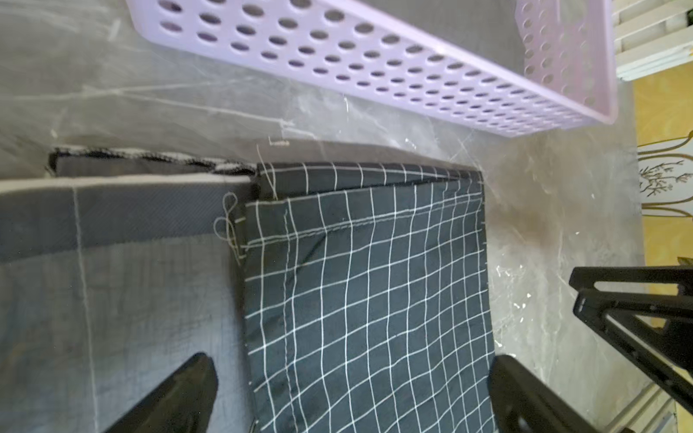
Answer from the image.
Query: Tell me how far it is between the basket @ (402, 50) and pixel (456, 157). Reply in plain English.
Result: Just about 14.0 centimetres.
Query: Tell me how far it is between pixel (6, 9) and pixel (401, 52). Reply in plain English.
Result: Just about 17.1 centimetres.
Query: Tell me how far it is between pixel (261, 153) and pixel (200, 224). Reply in plain English.
Result: Just about 5.5 centimetres.
